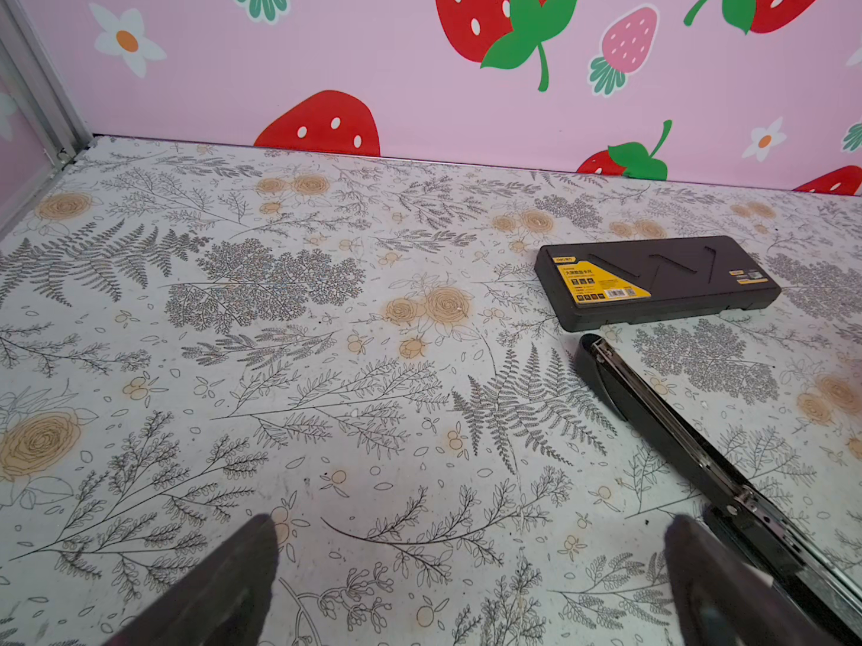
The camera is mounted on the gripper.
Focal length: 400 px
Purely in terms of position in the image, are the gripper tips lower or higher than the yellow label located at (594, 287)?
lower

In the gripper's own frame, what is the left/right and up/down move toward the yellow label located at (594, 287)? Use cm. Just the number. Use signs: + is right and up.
(11.6, -6.2)

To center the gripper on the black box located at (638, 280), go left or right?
right

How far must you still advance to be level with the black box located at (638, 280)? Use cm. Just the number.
29.5

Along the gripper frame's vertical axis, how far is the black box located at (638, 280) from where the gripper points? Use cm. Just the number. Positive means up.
-6.4

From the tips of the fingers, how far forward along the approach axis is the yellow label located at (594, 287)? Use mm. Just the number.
275

